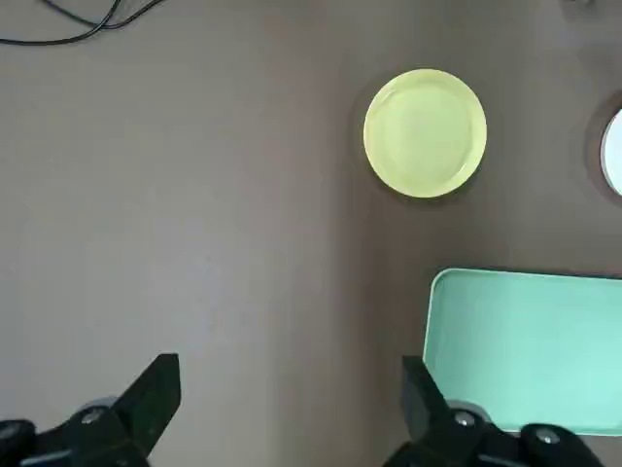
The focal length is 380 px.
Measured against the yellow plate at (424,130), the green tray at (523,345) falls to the right in the image.
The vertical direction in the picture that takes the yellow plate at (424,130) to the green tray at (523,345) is down.
